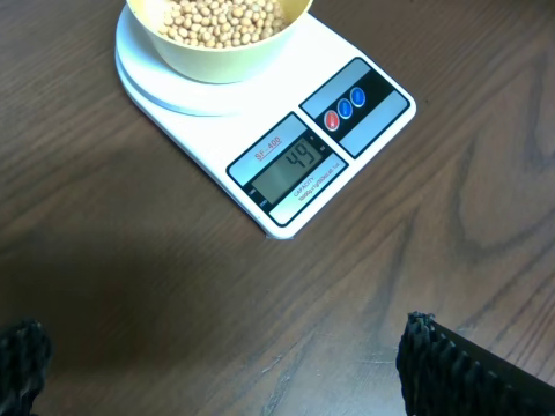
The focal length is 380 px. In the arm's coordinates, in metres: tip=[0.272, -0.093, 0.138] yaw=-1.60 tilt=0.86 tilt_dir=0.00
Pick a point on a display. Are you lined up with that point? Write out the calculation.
Display: pixel (297, 162)
Spot straight below the gripper: (231, 356)
Gap right in the image ≈ 0.043 m
Gap up in the image ≈ 0.122 m
Image right, in the arm's axes = (cos(yaw), sin(yaw)) = (cos(-1.60), sin(-1.60)) = (-0.029, -1.000)
Image up, in the arm's axes = (-sin(yaw), cos(yaw)) = (1.000, -0.029)
Move = gap right * image right + gap up * image up = 0.043 * (-0.029, -1.000) + 0.122 * (1.000, -0.029) = (0.121, -0.047) m
New position = tip + move = (0.272, -0.093) + (0.121, -0.047) = (0.393, -0.140) m
Length of the move = sqrt(0.121^2 + (-0.047)^2) = 0.130 m
Lined up (within 0.02 m)? 0.130 >= 0.02, so no
